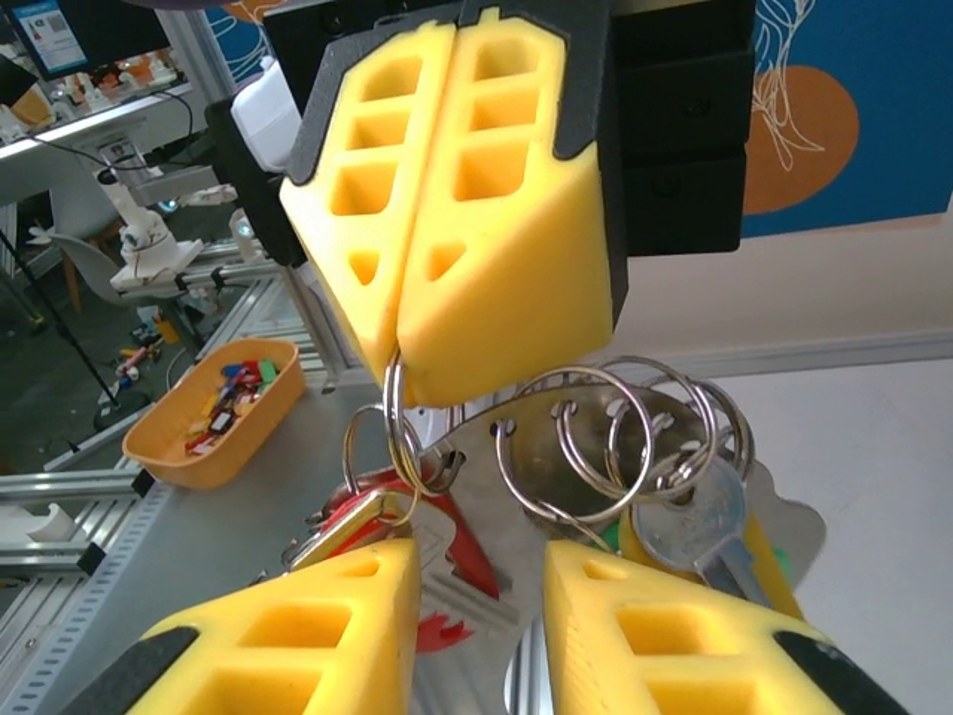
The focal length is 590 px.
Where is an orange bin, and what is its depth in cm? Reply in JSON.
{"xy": [154, 443], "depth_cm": 78.0}
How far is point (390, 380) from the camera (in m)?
0.07
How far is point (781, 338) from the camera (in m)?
0.80
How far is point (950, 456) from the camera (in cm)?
56.3
